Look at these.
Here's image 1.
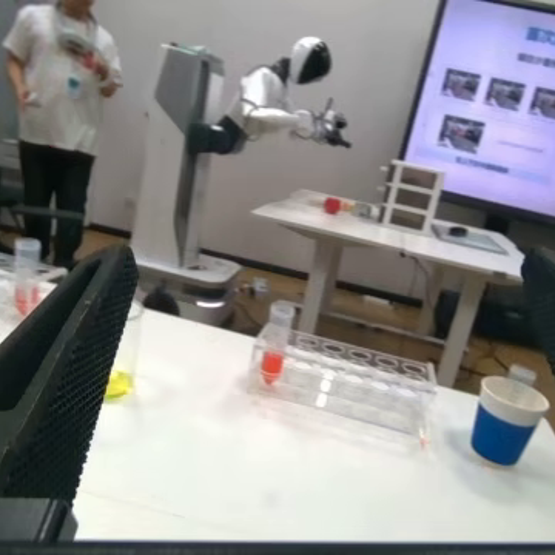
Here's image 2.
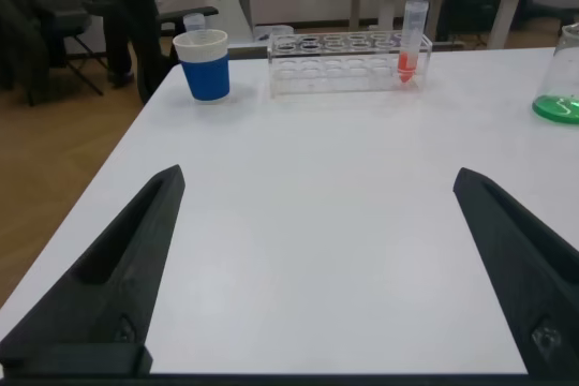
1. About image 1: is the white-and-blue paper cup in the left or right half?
right
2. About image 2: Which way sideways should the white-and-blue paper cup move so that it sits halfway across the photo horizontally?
right
